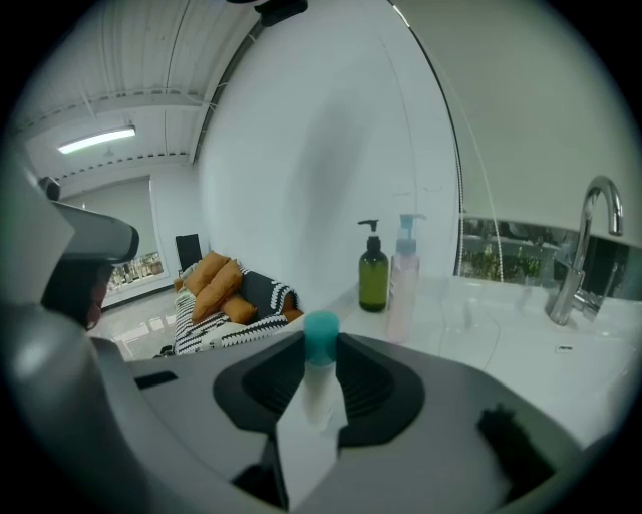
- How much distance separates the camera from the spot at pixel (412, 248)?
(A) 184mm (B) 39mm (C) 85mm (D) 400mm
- (A) 184mm
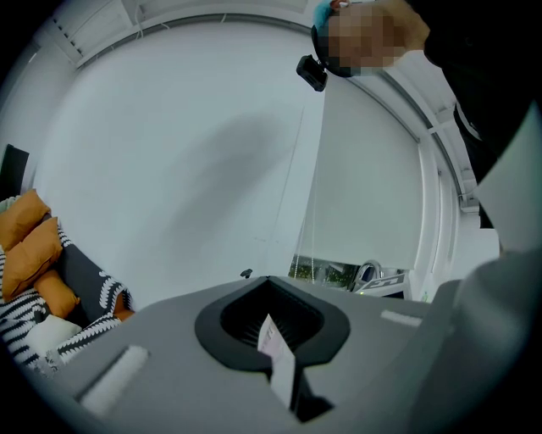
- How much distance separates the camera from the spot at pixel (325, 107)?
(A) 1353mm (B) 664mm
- (B) 664mm
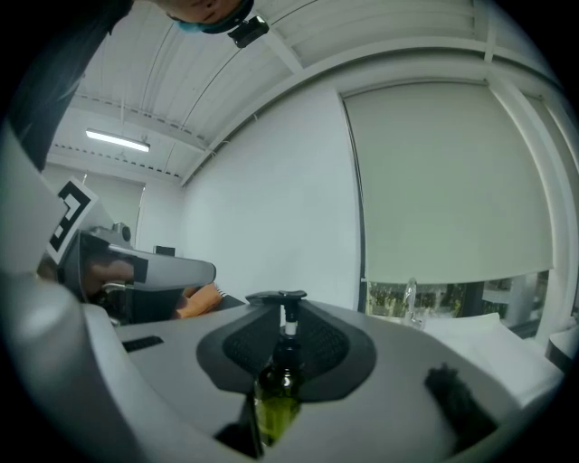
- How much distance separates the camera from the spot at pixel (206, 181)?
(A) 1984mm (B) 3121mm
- (A) 1984mm
